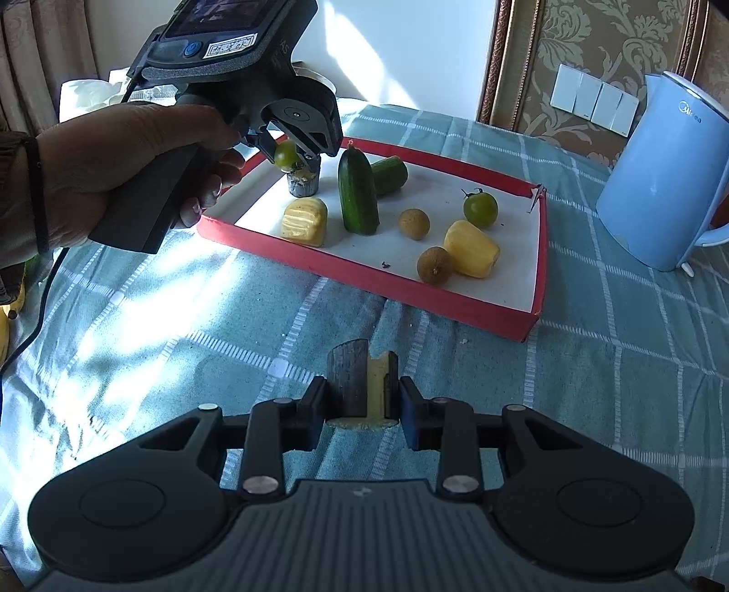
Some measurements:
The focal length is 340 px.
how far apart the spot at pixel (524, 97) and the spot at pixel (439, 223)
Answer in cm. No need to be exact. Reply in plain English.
Measured in 3D, the distance from the spot at pixel (524, 97) to the spot at pixel (439, 223) is 41 centimeters.
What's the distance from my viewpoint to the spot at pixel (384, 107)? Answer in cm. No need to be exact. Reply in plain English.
The depth of the spot at pixel (384, 107) is 51 centimeters.
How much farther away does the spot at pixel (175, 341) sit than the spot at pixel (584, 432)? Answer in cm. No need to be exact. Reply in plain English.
The spot at pixel (175, 341) sits deeper in the scene than the spot at pixel (584, 432), by 4 centimeters.
